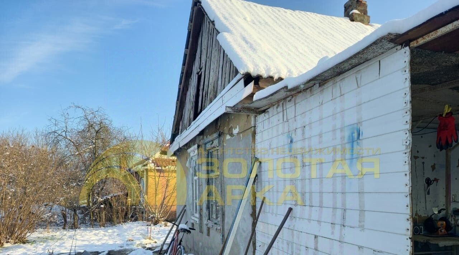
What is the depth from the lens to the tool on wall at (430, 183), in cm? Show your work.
Edges: (429, 177), (429, 194)
Actual span parallel to the image plane ≈ 28.0 cm
Span in pixels = 194 − 177 = 17 px
Focal length ≈ 350 px
Distance from the camera = focal length × actual span ÷ span in pixels = 350 × 28.0 ÷ 17 = 576.5 cm
